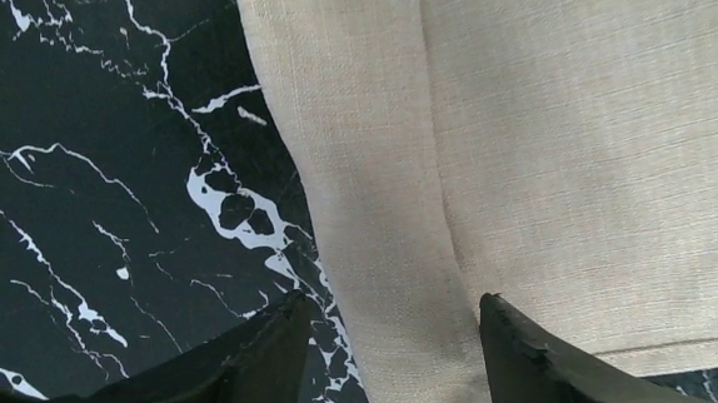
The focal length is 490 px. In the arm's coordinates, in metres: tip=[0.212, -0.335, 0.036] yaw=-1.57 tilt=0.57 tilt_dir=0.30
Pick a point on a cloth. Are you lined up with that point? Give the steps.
Cloth: pixel (552, 124)
Where the gripper would land: (399, 297)
Offset right in the picture ≈ 0.043 m
Offset up in the picture ≈ 0.053 m
Picture right, in the arm's axes = (cos(yaw), sin(yaw)) = (cos(-1.57), sin(-1.57)) = (0.001, -1.000)
Picture up, in the arm's axes = (-sin(yaw), cos(yaw)) = (1.000, 0.001)
Move = offset right × picture right + offset up × picture up = 0.043 × (0.001, -1.000) + 0.053 × (1.000, 0.001) = (0.053, -0.043) m
Target = tip + move = (0.212, -0.335) + (0.053, -0.043) = (0.265, -0.378) m
Distance to move = √(0.053² + (-0.043)²) = 0.068 m
Lined up (within 0.02 m)? 0.068 ≥ 0.02, so no
